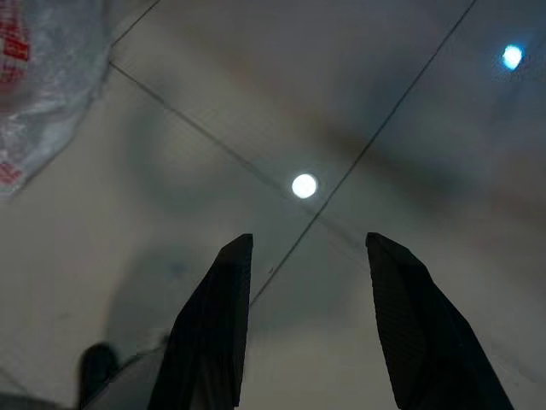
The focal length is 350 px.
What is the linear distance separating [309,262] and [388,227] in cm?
17.7

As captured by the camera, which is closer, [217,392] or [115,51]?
[217,392]

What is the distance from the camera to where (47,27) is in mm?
633

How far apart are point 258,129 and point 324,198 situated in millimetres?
200

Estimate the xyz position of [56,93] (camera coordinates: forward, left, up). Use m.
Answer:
(0.667, 0.417, 0.203)

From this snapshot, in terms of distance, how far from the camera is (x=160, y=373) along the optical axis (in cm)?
6.4

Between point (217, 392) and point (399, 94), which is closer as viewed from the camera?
point (217, 392)

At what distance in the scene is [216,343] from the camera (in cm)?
6.8

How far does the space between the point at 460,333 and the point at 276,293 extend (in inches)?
23.57

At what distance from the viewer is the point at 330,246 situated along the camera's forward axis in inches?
26.43

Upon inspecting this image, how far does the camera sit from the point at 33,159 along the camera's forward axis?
0.67 m

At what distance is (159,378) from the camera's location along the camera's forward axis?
0.206ft

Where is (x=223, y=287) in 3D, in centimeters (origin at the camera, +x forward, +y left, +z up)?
(7.8, 1.1, -2.0)

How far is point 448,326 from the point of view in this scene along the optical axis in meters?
0.07

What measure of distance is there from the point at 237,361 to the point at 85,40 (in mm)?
801

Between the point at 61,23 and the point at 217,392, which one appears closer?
the point at 217,392

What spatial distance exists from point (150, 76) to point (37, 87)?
0.687 ft

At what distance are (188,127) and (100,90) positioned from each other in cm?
20.0

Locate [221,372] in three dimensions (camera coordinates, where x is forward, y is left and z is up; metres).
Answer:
(0.067, 0.010, -0.033)

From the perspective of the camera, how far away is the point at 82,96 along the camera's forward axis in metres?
0.70

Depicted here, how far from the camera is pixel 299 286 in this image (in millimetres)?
652
